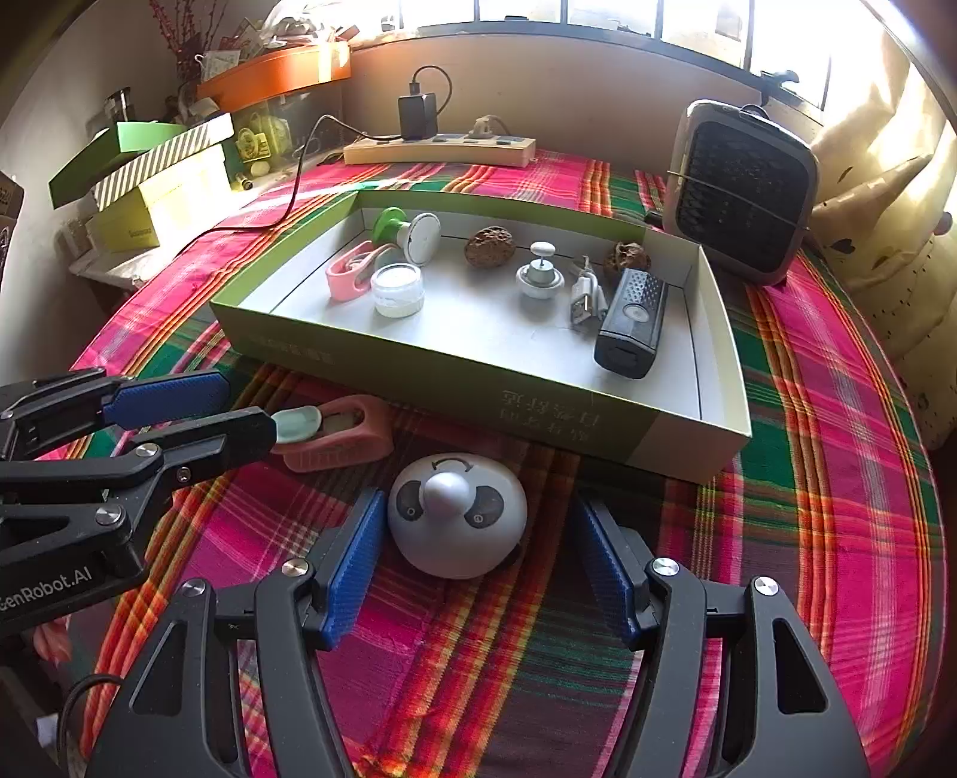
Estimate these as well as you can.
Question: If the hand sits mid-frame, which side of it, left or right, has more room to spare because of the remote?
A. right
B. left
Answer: B. left

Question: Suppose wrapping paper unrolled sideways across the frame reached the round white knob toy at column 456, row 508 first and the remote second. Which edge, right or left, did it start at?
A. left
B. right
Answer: A. left

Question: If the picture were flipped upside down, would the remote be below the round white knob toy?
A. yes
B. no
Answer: A. yes

